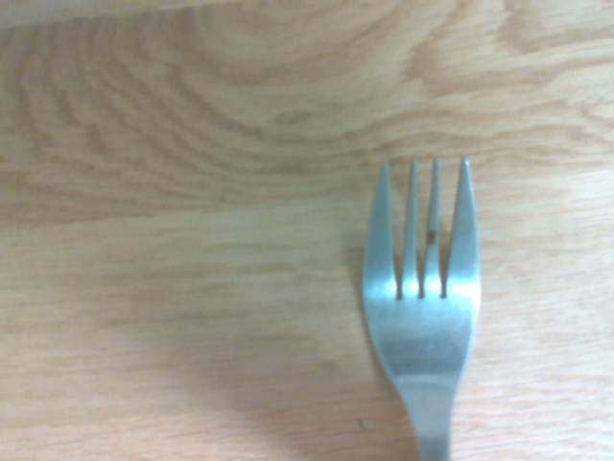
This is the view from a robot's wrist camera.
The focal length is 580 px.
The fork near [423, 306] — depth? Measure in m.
0.142m, roughly.
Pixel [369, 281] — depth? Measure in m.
0.142m, roughly.
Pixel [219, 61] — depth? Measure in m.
0.145m, roughly.
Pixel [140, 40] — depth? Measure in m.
0.145m, roughly.
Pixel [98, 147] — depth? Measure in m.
0.146m, roughly.
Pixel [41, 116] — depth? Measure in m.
0.146m, roughly.
